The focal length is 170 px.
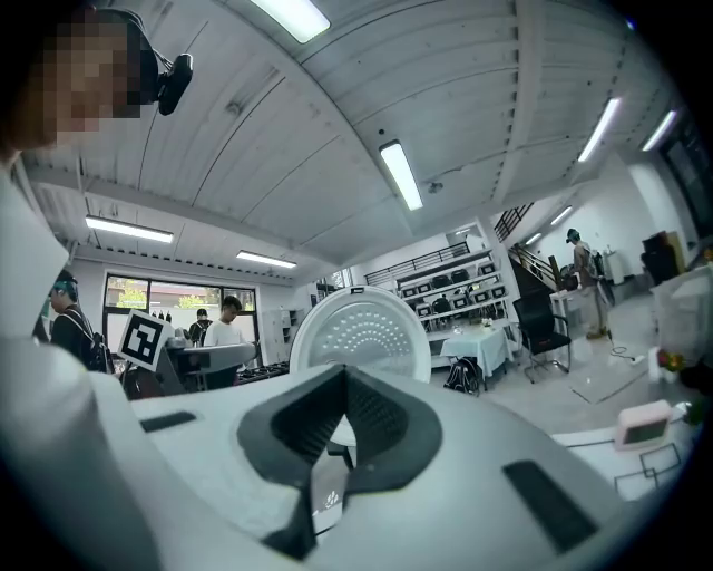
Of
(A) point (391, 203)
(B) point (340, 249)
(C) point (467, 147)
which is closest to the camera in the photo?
(C) point (467, 147)

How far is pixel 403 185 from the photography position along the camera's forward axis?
164.4 centimetres

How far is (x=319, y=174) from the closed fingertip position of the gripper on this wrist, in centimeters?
211.2

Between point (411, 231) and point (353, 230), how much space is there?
1191mm

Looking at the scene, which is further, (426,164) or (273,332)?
(273,332)

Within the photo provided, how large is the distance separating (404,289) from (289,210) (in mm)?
2398

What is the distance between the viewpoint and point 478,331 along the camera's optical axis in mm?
1937

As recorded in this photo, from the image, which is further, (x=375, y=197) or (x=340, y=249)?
(x=340, y=249)

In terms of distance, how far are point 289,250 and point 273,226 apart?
0.589m

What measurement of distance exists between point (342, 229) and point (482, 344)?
108.04 inches

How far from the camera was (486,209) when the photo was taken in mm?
2614

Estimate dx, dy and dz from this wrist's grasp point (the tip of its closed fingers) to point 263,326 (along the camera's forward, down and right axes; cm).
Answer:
(376.8, 97.5, -207.8)

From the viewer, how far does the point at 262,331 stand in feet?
12.568

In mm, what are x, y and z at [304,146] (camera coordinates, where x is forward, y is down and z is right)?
(1337, -1338, -414)

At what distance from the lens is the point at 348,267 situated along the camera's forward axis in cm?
416.7

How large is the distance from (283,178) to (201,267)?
2942mm

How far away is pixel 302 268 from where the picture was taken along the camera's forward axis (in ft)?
14.342

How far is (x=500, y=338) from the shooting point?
5.423ft

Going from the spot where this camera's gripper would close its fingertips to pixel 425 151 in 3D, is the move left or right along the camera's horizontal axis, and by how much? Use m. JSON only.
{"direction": "right", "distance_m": 0.907}

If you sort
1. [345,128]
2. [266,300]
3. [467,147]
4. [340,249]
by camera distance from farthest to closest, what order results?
[266,300] → [340,249] → [467,147] → [345,128]

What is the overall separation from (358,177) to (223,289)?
12.882 ft

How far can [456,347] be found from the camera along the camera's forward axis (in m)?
1.909

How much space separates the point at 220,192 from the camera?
1.548m

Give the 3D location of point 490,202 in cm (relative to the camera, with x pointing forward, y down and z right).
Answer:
(256.0, -164.3, 285.3)

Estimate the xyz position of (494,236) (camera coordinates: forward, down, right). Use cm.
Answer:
(251.0, -89.7, 274.7)

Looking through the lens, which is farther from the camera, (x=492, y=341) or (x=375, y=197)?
(x=375, y=197)

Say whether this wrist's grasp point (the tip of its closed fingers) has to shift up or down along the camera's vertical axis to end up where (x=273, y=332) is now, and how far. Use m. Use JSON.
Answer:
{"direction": "down", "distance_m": 1.150}
